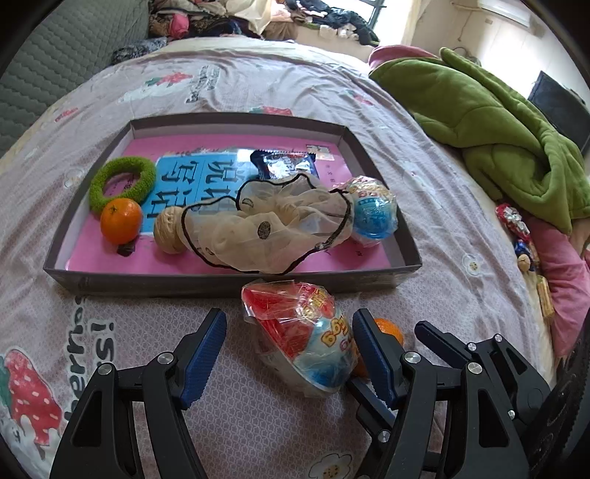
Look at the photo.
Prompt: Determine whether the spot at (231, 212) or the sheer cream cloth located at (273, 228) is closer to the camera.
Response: The sheer cream cloth located at (273, 228) is nearer the lens.

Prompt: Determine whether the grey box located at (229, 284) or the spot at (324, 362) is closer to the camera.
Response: The spot at (324, 362) is nearer the lens.

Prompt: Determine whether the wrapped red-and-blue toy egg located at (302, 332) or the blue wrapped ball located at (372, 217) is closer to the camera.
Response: The wrapped red-and-blue toy egg is nearer the lens.

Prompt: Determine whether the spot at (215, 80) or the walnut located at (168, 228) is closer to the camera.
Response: The walnut located at (168, 228) is nearer the lens.

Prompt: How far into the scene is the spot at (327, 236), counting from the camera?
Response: Its depth is about 11.5 cm.

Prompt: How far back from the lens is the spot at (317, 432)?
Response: Estimated at 10.8 cm.

